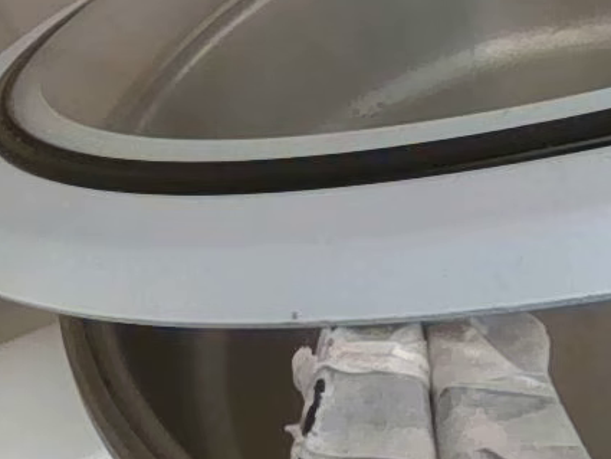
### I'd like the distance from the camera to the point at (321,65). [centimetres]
36.8

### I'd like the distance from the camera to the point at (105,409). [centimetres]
22.4

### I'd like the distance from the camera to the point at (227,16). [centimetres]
34.0

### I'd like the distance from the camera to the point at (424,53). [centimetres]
38.8

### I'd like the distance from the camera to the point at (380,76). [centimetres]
38.3

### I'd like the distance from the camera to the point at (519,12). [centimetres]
38.9

